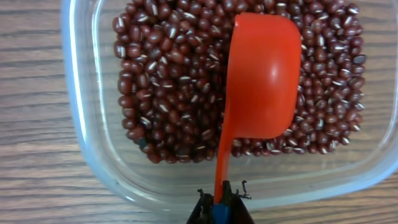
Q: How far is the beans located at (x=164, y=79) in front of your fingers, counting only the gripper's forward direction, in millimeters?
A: The beans located at (x=164, y=79): 70 mm.
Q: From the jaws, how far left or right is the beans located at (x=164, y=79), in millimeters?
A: Looks like 39 mm left.
